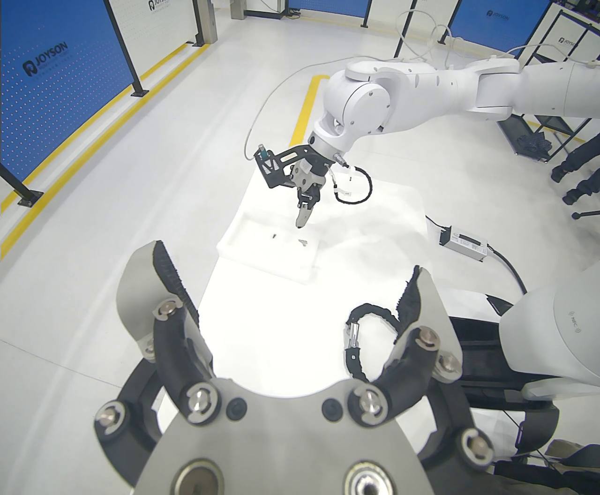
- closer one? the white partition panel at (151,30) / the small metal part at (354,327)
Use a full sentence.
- Looking at the white partition panel at (151,30) and the small metal part at (354,327), the camera sits closer to the small metal part.
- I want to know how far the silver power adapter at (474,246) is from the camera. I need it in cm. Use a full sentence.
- The silver power adapter at (474,246) lies at roughly 136.7 centimeters from the camera.
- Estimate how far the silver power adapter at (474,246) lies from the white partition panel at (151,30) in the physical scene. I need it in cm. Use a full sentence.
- The actual distance between the white partition panel at (151,30) and the silver power adapter at (474,246) is close to 350.7 centimeters.
